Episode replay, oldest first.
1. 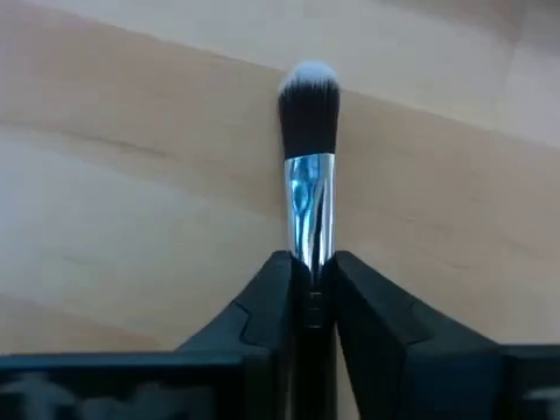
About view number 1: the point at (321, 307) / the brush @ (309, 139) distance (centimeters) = 4.3
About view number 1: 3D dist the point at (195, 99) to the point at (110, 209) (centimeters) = 3.9
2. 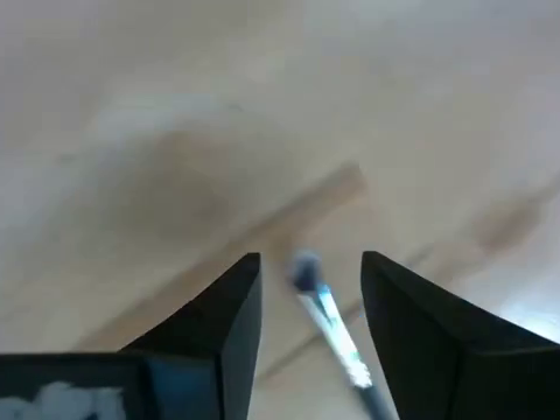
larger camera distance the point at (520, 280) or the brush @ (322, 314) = point at (520, 280)
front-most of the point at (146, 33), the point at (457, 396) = point at (457, 396)
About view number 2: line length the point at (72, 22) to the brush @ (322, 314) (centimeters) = 11.6
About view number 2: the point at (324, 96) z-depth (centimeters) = 12.5
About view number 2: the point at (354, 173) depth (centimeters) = 13.1
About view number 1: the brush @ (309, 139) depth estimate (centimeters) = 9.8
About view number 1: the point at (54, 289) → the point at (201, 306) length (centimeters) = 4.1
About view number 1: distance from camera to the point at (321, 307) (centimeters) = 9.6
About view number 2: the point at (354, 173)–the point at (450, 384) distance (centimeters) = 8.0
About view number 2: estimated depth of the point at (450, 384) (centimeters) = 6.3
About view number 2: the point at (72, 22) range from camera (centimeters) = 10.1
